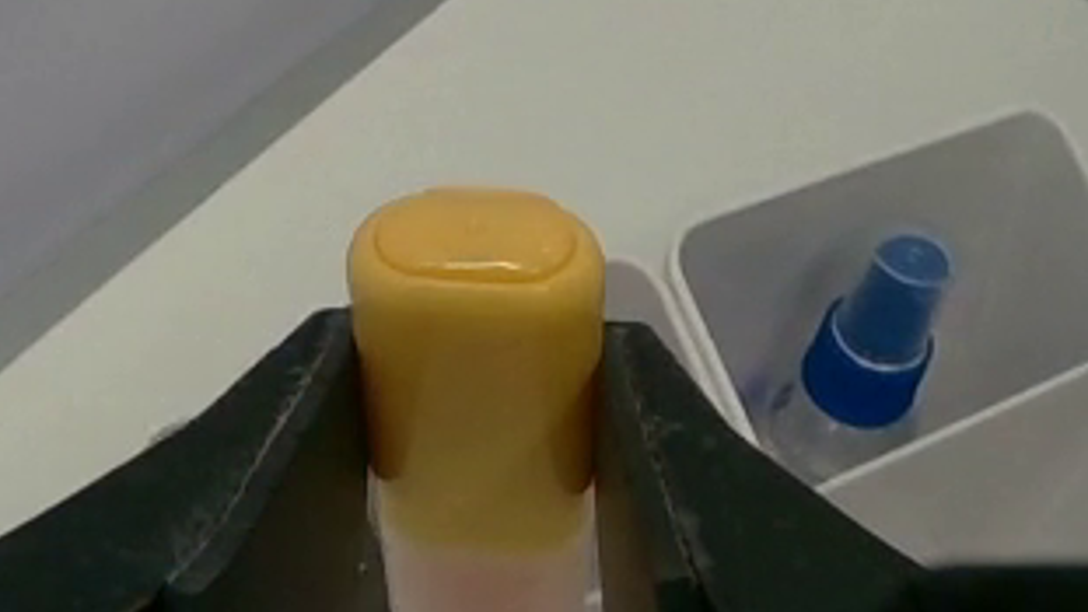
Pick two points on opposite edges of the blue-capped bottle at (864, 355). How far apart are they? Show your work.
Actual size ≈ 2.3 cm
Edges: (815, 326), (917, 388)
Apparent size = √((917 − 815)² + (388 − 326)²) = 119 px
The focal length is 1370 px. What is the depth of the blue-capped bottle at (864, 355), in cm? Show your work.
Distance from the camera = focal length × actual size ÷ apparent size = 1370 × 2.3 ÷ 119 = 26.5 cm
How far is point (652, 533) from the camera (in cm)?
8.9
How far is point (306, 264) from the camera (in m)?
0.407
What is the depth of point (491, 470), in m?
0.135
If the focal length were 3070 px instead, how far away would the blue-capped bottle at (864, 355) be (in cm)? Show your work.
Distance from the camera = focal length × actual size ÷ apparent size = 3070 × 2.3 ÷ 119 = 59.3 cm
